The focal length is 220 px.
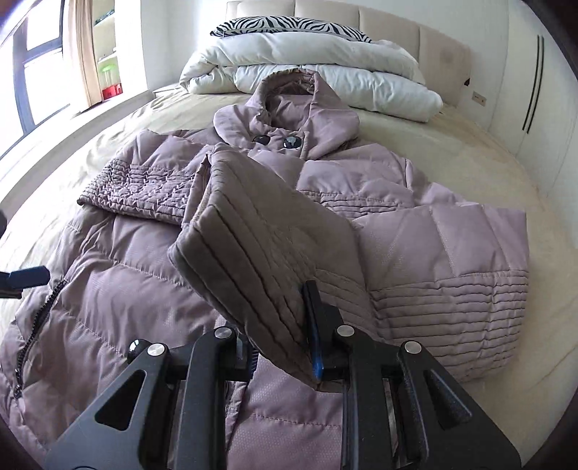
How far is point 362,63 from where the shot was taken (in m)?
0.551

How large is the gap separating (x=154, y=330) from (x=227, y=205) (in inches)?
4.75

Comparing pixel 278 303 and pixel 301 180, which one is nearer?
pixel 278 303

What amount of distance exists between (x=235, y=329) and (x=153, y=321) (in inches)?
3.88

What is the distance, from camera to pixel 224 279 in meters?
0.069

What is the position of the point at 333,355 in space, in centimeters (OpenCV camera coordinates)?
(1.6, 4.0, 6.3)

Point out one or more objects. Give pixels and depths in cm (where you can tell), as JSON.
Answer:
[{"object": "window", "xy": [32, 65]}, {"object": "beige bed", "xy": [487, 152]}, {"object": "zebra pillow", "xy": [289, 26]}, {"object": "folded white duvet", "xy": [325, 72], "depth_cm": 59.3}]

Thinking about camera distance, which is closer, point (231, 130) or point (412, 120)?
point (231, 130)

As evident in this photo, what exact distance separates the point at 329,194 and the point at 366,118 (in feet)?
1.556

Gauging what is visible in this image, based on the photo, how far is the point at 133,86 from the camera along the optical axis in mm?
1240

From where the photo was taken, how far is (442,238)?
0.179 meters

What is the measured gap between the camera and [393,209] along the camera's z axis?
210 millimetres

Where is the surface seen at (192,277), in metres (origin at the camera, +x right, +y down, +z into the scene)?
(-0.029, 0.015, 0.067)

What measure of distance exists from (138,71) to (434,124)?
2.015 metres

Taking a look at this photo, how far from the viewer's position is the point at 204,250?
0.065m

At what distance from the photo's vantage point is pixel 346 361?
60 mm

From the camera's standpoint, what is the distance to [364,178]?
0.232 meters

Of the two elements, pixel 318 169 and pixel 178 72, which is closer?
pixel 318 169
